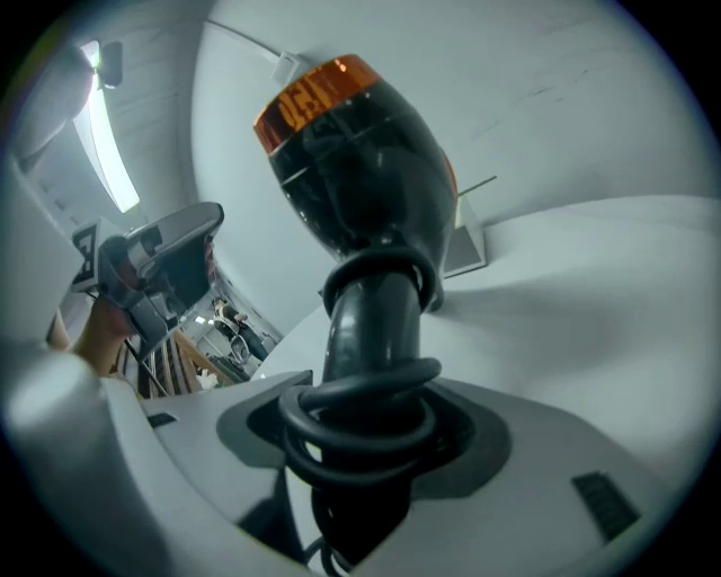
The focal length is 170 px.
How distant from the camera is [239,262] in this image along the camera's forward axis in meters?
1.508

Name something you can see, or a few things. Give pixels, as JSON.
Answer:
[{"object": "dark cord", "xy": [361, 440]}]

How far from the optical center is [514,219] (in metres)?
0.233

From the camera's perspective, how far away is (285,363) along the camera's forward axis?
0.440 m

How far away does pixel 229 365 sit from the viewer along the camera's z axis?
110.18 inches

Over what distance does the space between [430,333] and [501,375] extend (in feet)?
0.307

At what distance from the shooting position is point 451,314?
0.187 metres

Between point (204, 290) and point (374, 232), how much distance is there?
0.689ft

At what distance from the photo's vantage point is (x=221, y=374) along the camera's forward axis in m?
2.342

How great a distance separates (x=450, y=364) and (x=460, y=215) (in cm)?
18.2

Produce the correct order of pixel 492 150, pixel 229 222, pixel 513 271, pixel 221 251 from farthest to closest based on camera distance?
pixel 221 251 → pixel 229 222 → pixel 492 150 → pixel 513 271

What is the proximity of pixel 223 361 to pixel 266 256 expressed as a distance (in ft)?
10.707

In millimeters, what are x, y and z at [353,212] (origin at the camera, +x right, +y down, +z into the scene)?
(-5, -40, 86)

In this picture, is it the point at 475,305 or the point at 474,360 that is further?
the point at 475,305

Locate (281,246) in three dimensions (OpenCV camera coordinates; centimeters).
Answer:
(-42.0, -21.4, 82.4)

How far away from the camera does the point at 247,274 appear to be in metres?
1.572

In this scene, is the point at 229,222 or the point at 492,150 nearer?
the point at 492,150

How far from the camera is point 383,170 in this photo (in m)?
0.074
